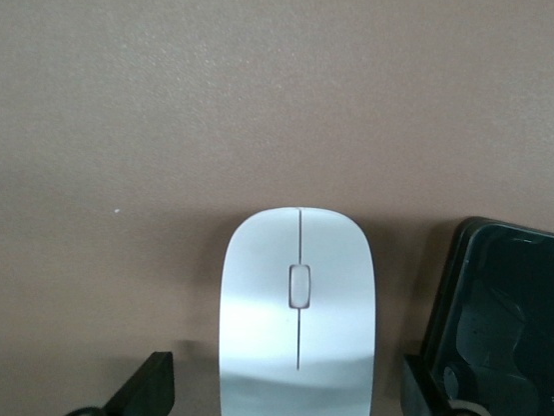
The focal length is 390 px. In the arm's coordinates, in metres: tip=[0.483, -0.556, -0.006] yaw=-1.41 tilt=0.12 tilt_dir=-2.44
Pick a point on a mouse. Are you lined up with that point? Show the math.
Mouse: pixel (296, 321)
Going straight down, the gripper lands at: (288, 362)
Error right in the picture ~ 0.004 m
Error up in the picture ~ 0.027 m
Picture right, in the arm's axes = (cos(yaw), sin(yaw)) = (cos(-1.41), sin(-1.41)) = (0.160, -0.987)
Picture up, in the arm's axes = (-sin(yaw), cos(yaw)) = (0.987, 0.160)
Move = error right * picture right + error up * picture up = 0.004 * (0.160, -0.987) + 0.027 * (0.987, 0.160) = (0.027, 0.000) m
New position = tip + move = (0.483, -0.556) + (0.027, 0.000) = (0.510, -0.556) m
Distance to move = sqrt(0.027**2 + 0.000**2) = 0.027 m
Lined up (within 0.02 m)? 0.027 >= 0.02, so no
